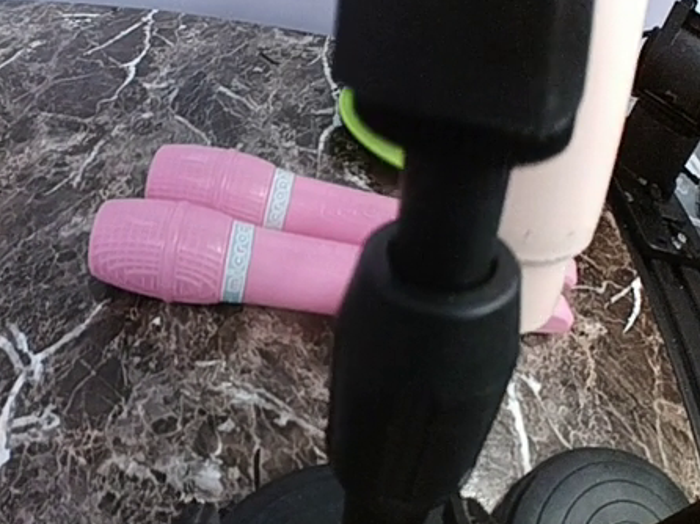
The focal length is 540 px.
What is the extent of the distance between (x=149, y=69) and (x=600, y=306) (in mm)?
362

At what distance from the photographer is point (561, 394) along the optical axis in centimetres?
24.9

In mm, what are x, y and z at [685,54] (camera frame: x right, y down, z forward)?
(237, -142, 308)

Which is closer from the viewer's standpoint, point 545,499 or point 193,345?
point 545,499

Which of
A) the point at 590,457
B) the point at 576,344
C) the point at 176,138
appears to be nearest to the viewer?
the point at 590,457

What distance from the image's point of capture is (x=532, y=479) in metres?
0.200

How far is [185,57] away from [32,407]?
1.035 feet

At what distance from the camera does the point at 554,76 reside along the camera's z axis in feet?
0.127

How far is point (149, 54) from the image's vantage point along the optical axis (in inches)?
15.73

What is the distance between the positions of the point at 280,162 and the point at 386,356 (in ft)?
0.950

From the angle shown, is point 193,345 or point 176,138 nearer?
point 193,345

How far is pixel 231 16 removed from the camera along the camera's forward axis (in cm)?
54.2

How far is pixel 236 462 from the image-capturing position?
19.5 cm

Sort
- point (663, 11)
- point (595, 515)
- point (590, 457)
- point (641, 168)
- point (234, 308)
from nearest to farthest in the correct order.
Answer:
point (595, 515), point (590, 457), point (234, 308), point (641, 168), point (663, 11)

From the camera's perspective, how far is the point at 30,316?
21.5 cm

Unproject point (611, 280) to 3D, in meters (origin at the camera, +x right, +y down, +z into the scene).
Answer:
(0.168, 0.013, 0.319)

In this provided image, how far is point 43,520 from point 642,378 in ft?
0.968

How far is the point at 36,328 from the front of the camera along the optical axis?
0.694 ft

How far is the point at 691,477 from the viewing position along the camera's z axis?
0.741 ft

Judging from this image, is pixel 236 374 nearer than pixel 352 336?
No

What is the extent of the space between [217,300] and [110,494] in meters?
0.094

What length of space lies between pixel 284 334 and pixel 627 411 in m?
0.180

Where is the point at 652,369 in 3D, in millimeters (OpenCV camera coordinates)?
(173, 62, 272)
